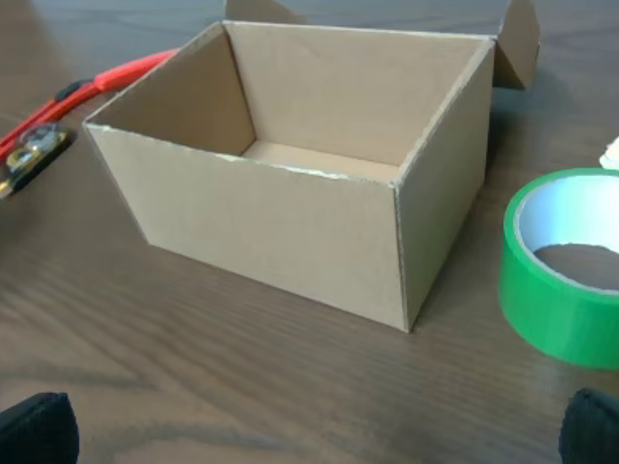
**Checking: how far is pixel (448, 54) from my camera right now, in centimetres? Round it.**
28 cm.

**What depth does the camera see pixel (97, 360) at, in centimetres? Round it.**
29 cm.

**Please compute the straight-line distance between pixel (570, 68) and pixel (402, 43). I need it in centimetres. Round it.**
20 cm.

